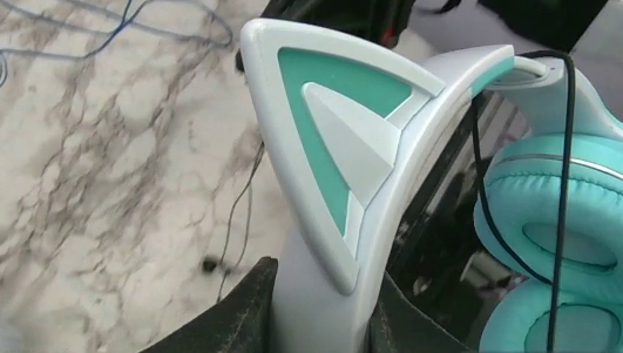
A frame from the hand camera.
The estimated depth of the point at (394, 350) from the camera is 3.1 in.
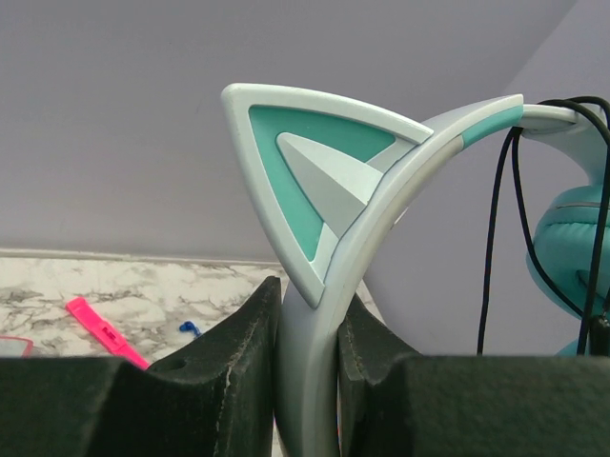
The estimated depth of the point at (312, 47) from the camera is 22.6 in.
